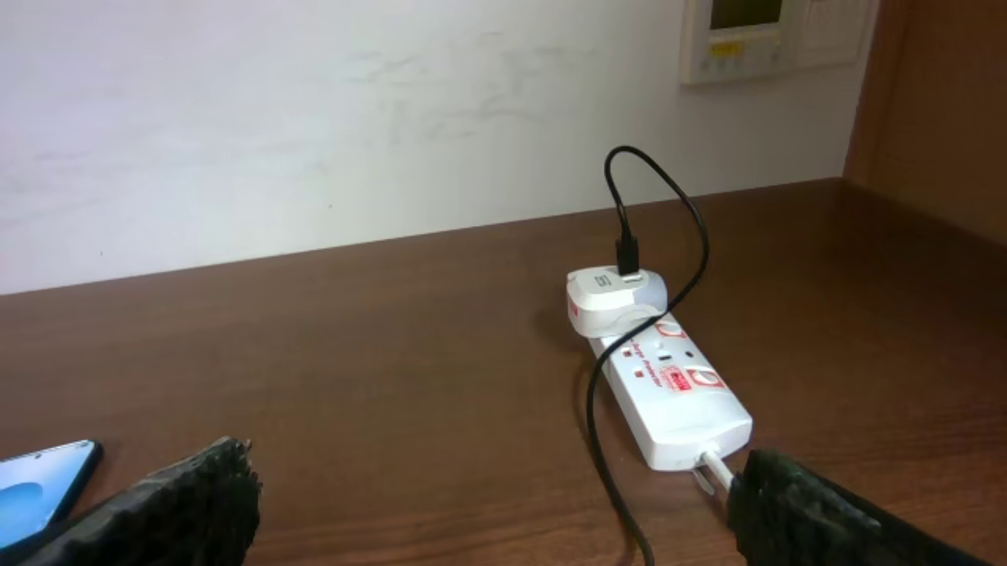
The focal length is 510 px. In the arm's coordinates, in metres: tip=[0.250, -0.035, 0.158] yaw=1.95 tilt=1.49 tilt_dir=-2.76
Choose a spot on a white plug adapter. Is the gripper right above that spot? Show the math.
White plug adapter: pixel (612, 299)
Going straight down, the gripper lands: below the picture
Gap right in the picture ≈ 0.069 m
Gap up in the picture ≈ 0.247 m
Picture right, in the arm's axes = (cos(yaw), sin(yaw)) = (cos(1.95), sin(1.95)) = (-0.370, 0.929)
Picture up, in the arm's axes = (-sin(yaw), cos(yaw)) = (-0.929, -0.370)
Move = gap right · picture right + gap up · picture up = 0.069 · (-0.370, 0.929) + 0.247 · (-0.929, -0.370) = (-0.255, -0.027) m
Goal = tip + move = (0.250, -0.035) + (-0.255, -0.027) = (-0.005, -0.062) m
Distance to move = √((-0.255)² + (-0.027)²) = 0.256 m
Lined up (within 0.02 m)? 0.256 ≥ 0.02, so no
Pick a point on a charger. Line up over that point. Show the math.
Charger: pixel (628, 250)
Going straight down, the gripper lands: below the picture
Gap right in the picture ≈ 0.085 m
Gap up in the picture ≈ 0.271 m
Picture right, in the arm's axes = (cos(yaw), sin(yaw)) = (cos(1.95), sin(1.95)) = (-0.370, 0.929)
Picture up, in the arm's axes = (-sin(yaw), cos(yaw)) = (-0.929, -0.370)
Move = gap right · picture right + gap up · picture up = 0.085 · (-0.370, 0.929) + 0.271 · (-0.929, -0.370) = (-0.283, -0.021) m
Goal = tip + move = (0.250, -0.035) + (-0.283, -0.021) = (-0.033, -0.056) m
Distance to move = √((-0.283)² + (-0.021)²) = 0.284 m
Already lined up (within 0.02 m)? 0.284 ≥ 0.02, so no
